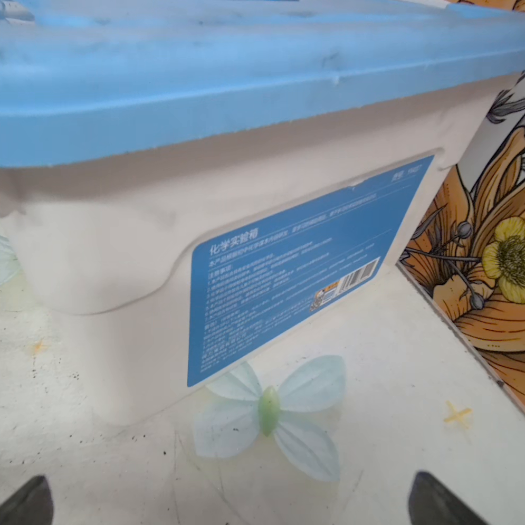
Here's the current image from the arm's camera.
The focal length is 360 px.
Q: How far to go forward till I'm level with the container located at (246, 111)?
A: ~1.6in
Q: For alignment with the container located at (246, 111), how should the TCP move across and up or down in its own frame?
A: right: 0.2in, up: 3.3in
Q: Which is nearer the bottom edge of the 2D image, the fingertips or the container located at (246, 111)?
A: the fingertips
